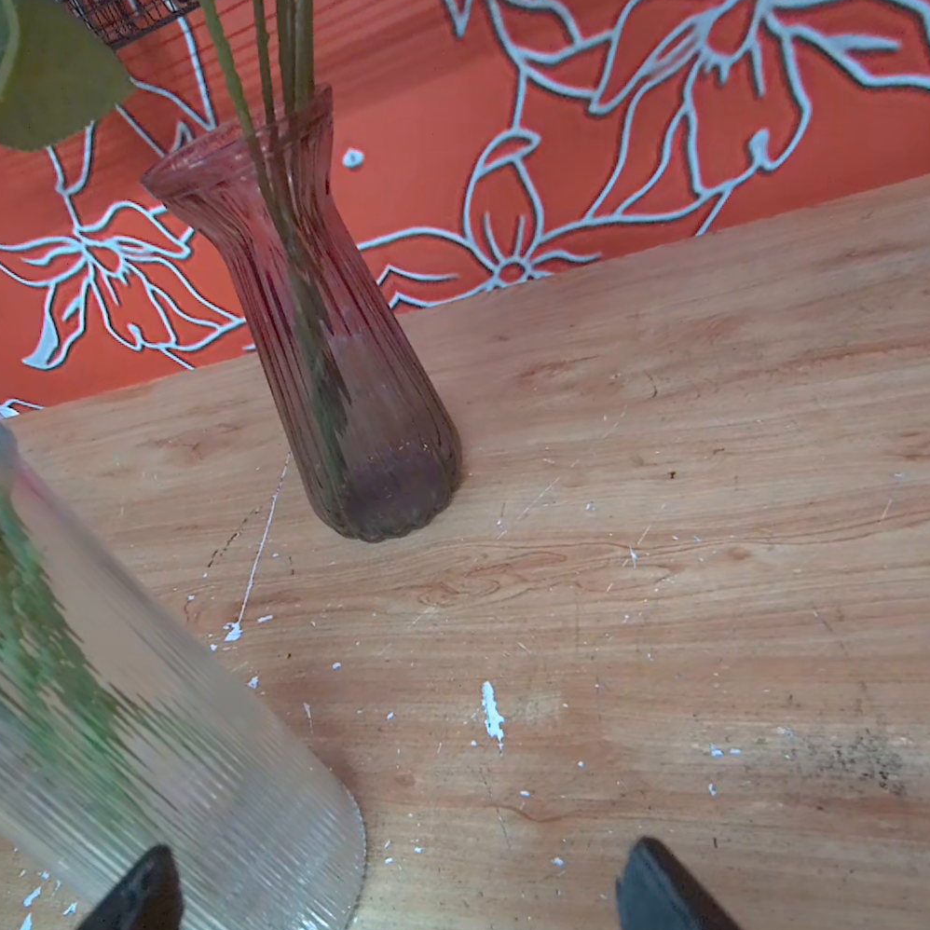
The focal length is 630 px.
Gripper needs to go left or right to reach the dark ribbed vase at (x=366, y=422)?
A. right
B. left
B
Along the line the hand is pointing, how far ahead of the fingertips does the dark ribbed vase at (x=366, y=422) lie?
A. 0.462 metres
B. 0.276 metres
B
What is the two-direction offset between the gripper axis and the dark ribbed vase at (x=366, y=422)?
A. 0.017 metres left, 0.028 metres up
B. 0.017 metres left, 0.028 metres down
B
